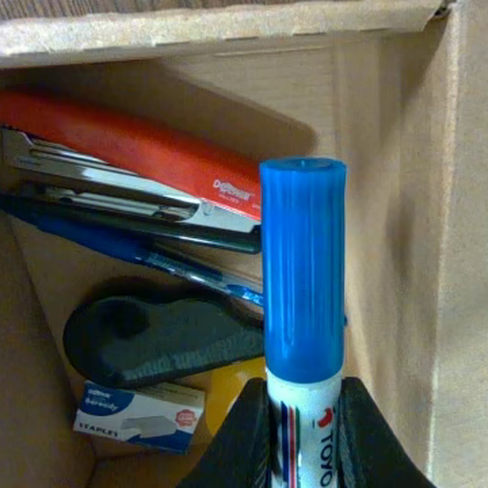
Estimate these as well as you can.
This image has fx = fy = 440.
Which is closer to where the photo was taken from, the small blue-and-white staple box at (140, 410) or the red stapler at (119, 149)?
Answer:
Closer: the red stapler
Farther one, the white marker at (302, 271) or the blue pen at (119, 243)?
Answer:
It would be the blue pen.
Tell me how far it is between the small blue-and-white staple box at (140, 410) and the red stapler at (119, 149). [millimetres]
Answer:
Looks like 115 millimetres.
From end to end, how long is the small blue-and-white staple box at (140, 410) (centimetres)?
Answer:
close to 5.0 centimetres
